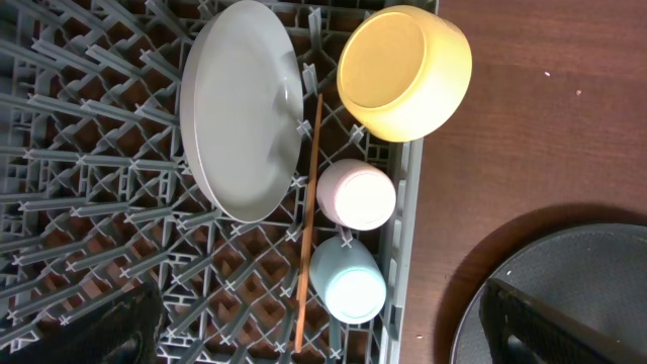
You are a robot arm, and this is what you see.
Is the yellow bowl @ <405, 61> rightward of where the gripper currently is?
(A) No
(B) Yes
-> B
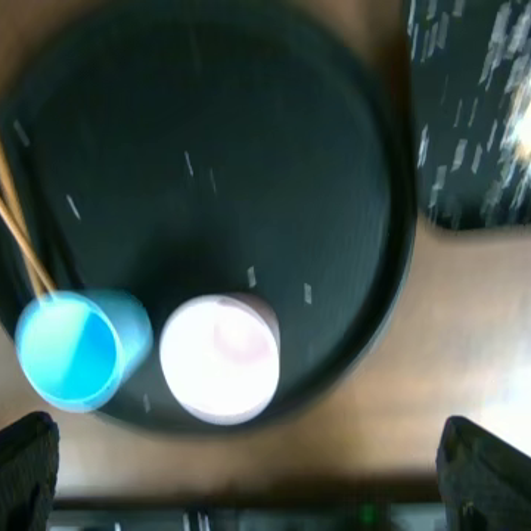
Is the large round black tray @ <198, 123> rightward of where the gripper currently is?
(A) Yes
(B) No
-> B
